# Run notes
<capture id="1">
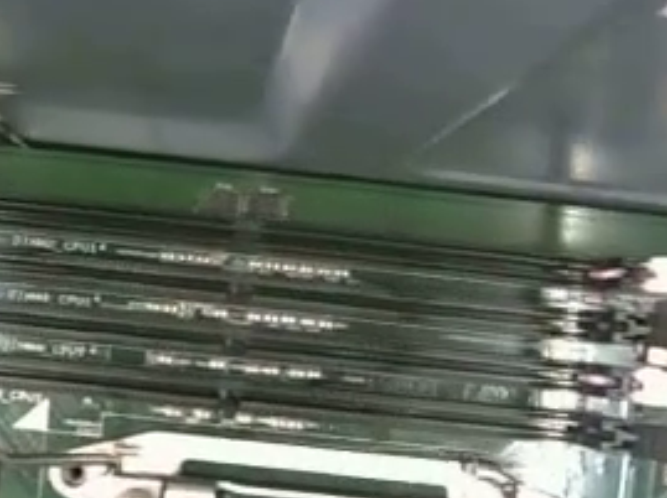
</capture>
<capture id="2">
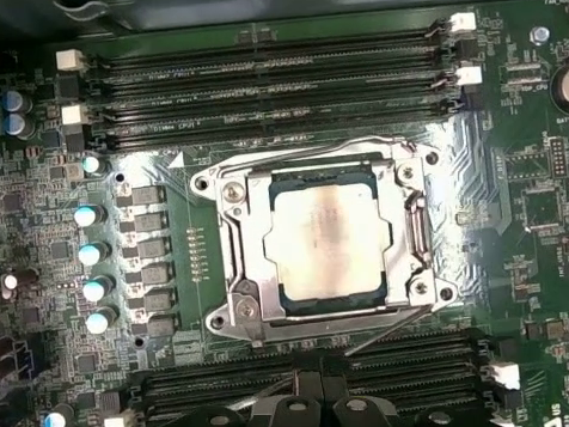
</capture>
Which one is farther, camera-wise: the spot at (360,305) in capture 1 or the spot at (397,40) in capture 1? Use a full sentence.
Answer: Of the spot at (360,305) in capture 1 and the spot at (397,40) in capture 1, the camera is farther from the spot at (360,305) in capture 1.
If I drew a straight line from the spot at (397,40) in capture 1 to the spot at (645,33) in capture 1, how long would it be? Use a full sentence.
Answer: Taking depth into account, the spot at (397,40) in capture 1 and the spot at (645,33) in capture 1 are 2.7 cm apart.
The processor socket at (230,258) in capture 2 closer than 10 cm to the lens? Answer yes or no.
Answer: No.
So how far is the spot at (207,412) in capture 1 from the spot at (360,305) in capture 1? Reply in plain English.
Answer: Straight-line distance, the spot at (207,412) in capture 1 to the spot at (360,305) in capture 1: 3.7 cm.
